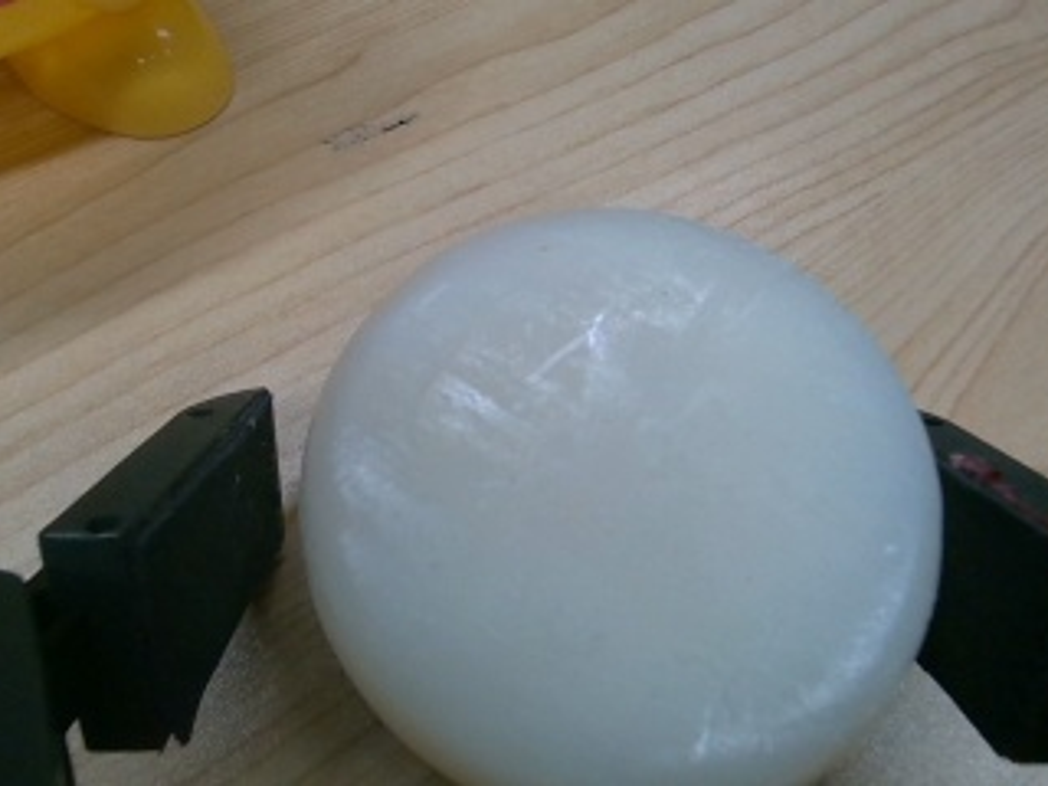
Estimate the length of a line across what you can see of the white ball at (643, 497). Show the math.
Physical size ≈ 6.0 cm
Edge pixels: (299, 497), (941, 497)
Size in the image = 941 − 299 = 642 px
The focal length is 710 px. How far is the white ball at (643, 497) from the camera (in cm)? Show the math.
Depth = focal length × physical size / size in the image = 710 × 6.0 / 642 = 6.6 cm
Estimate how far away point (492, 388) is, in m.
0.07
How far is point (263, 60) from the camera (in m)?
0.14
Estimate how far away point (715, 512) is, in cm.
6.2
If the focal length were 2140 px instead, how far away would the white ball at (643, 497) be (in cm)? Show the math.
Depth = focal length × physical size / size in the image = 2140 × 6.0 / 642 = 20.0 cm
